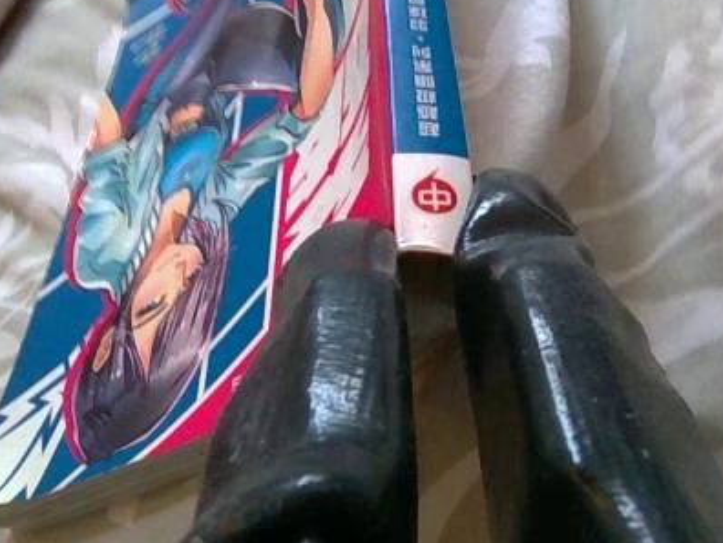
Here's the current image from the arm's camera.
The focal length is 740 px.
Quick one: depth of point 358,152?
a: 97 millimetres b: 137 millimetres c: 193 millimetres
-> b
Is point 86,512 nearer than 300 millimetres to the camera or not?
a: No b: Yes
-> b
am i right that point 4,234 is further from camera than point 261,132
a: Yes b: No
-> a
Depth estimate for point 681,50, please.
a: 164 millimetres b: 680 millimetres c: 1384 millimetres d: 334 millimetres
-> a
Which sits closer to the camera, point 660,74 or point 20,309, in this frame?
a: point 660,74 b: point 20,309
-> a
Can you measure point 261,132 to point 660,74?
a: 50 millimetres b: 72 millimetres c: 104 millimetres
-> c
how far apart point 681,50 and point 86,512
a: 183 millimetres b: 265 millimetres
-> a
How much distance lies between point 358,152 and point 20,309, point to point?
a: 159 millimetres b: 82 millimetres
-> a
